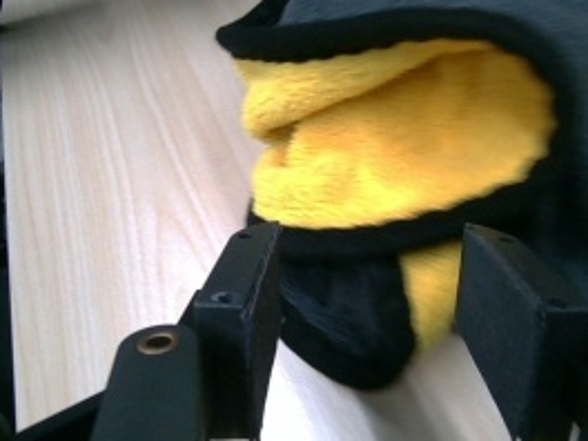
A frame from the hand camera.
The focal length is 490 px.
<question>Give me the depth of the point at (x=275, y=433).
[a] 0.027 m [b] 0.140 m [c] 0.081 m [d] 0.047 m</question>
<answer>[b]</answer>
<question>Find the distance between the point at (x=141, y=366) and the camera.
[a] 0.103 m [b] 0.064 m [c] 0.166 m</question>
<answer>[b]</answer>
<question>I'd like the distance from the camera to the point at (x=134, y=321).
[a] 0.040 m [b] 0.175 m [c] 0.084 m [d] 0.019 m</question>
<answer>[b]</answer>
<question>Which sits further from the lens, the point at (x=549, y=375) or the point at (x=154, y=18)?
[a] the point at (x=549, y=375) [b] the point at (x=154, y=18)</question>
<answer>[b]</answer>
